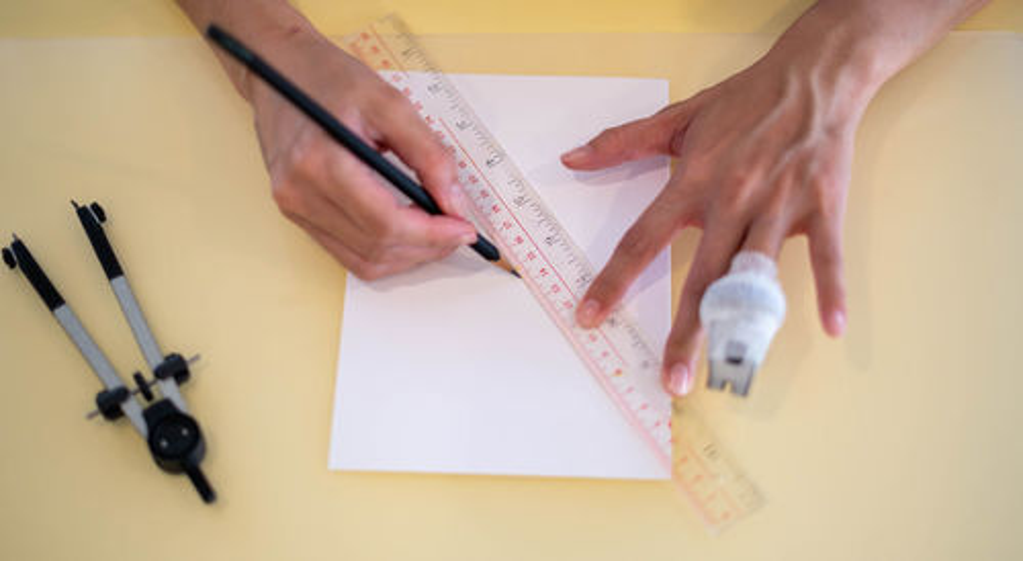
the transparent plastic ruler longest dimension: 31.2 cm
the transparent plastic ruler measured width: 3.1 cm
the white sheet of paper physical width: 16.7 cm
